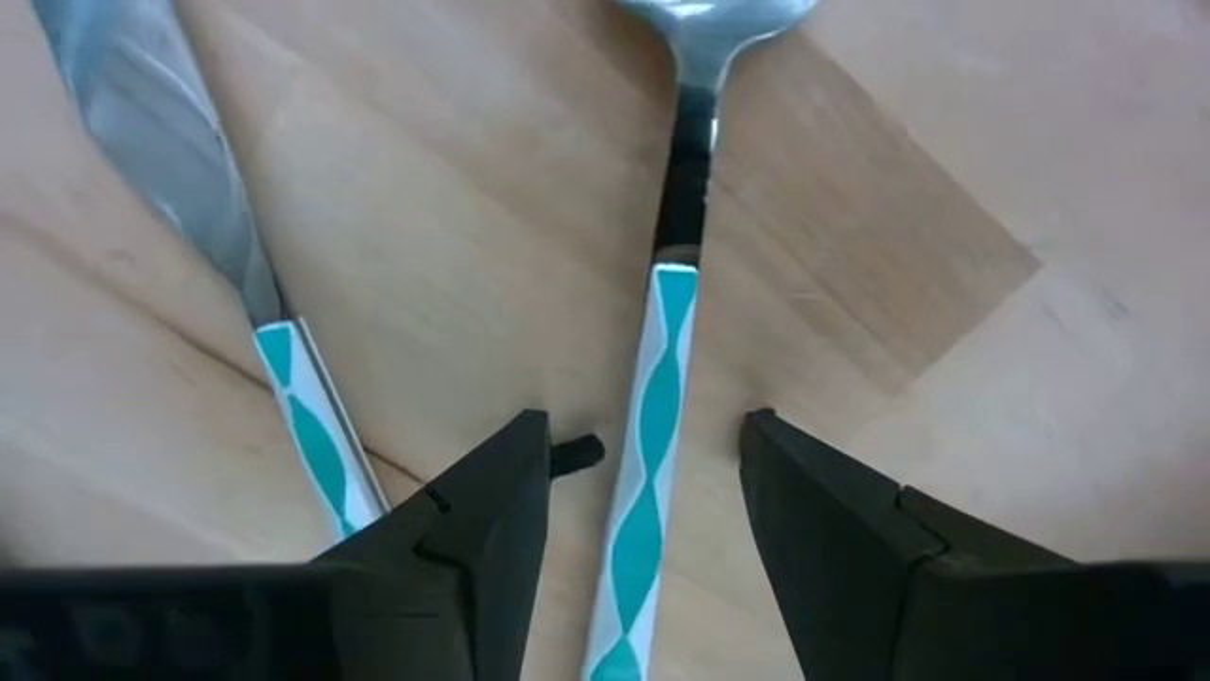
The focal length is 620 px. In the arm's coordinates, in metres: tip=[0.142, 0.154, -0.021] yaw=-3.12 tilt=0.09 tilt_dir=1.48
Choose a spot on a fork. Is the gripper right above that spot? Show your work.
Fork: pixel (666, 303)
Going straight down, the gripper lands at: (661, 445)
Error right in the image ≈ 0.000 m
Error up in the image ≈ 0.030 m
Image right, in the arm's axes = (cos(yaw), sin(yaw)) = (cos(-3.12), sin(-3.12)) = (-1.000, -0.022)
Image up, in the arm's axes = (-sin(yaw), cos(yaw)) = (0.022, -1.000)
Move = error right × image right + error up × image up = 0.000 × (-1.000, -0.022) + 0.030 × (0.022, -1.000) = (0.001, -0.030) m
Goal = tip + move = (0.142, 0.154) + (0.001, -0.030) = (0.143, 0.124) m
Length of the move = √(0.001² + (-0.030)²) = 0.030 m
Lined up (within 0.02 m)? 0.030 ≥ 0.02, so no
